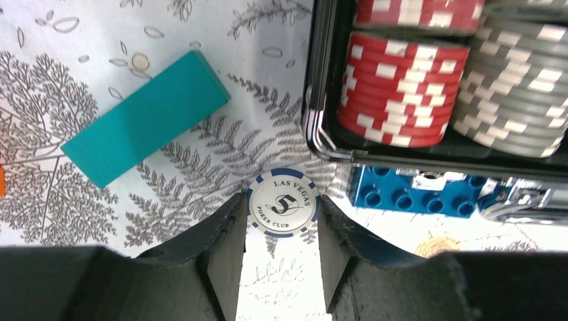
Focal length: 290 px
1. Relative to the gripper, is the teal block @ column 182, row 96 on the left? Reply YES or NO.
YES
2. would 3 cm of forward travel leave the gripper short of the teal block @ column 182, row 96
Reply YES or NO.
NO
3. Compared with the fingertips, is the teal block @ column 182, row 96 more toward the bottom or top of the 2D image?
top
